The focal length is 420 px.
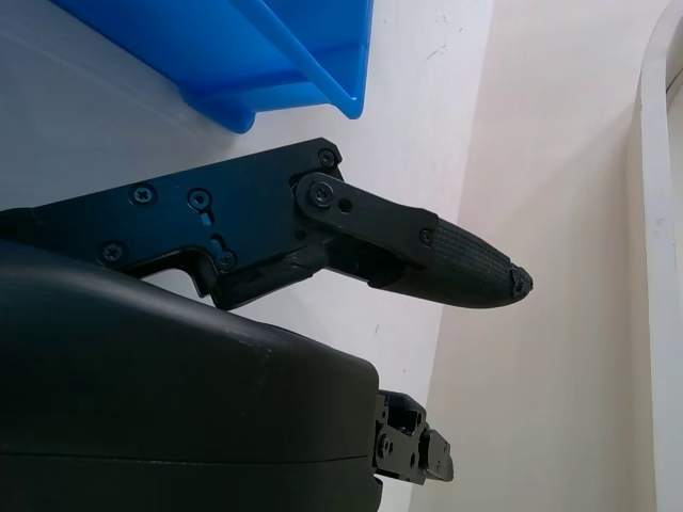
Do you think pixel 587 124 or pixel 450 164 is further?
pixel 587 124

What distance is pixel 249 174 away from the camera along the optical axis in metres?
0.083

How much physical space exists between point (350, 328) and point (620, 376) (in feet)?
1.533

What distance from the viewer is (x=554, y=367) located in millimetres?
629

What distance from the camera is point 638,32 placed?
75.0 centimetres

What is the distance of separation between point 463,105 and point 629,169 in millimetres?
305

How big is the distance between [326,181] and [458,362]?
0.667 metres

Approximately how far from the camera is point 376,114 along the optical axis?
34.7 centimetres

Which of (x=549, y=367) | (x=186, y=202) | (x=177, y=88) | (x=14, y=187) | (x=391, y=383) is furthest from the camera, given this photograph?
(x=549, y=367)

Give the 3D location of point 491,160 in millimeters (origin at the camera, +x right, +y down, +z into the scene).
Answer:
(271, -186, 805)

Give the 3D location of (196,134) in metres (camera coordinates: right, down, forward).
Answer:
(-0.073, -0.058, 0.198)

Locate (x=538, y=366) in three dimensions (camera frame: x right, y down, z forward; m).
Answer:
(0.288, 0.168, 0.640)

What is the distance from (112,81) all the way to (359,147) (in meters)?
0.190

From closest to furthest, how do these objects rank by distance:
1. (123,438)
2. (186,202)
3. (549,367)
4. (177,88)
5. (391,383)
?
1. (123,438)
2. (186,202)
3. (177,88)
4. (391,383)
5. (549,367)

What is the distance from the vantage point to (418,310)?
1.514 ft

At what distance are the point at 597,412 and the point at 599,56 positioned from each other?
0.631 meters

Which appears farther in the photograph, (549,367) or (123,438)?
(549,367)

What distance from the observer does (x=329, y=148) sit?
0.094 metres

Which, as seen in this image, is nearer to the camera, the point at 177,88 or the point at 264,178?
the point at 264,178

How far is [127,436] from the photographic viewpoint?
0.055 m

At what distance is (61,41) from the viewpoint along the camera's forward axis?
14.7cm

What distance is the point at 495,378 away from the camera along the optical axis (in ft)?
2.173

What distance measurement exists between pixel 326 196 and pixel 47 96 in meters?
0.124
